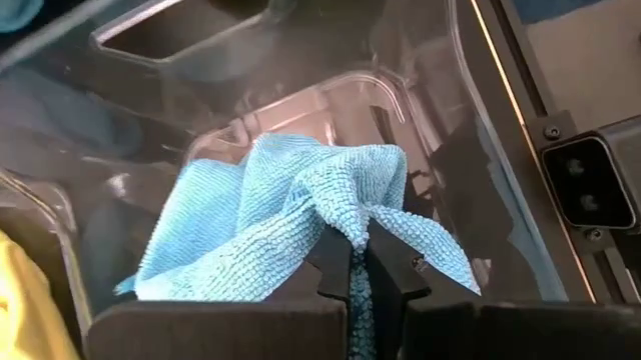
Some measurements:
Question: What's the z-distance of pixel [604, 255] from the camera? Answer in cm. Leave out the unit.
Answer: 16.8

Question: What's the depth of pixel [474, 105] in this frame? Answer in cm. Leave out the unit.
Answer: 19.2

Question: Along the camera's viewing axis, how much farther is pixel [89, 297] than pixel [582, 255]? Answer in cm. Leave out the unit.
Answer: 5.2

Question: Which is nearer in depth, pixel [363, 236] or pixel [133, 179]?
Answer: pixel [363, 236]

Question: What is the distance between pixel [604, 255] and pixel [363, 236], measured point to point? Answer in cm. Leave out the unit.
Answer: 15.9

Question: Checking: how far is pixel [50, 337] from my camera right now? Answer in cm. Leave out the unit.
Answer: 18.9

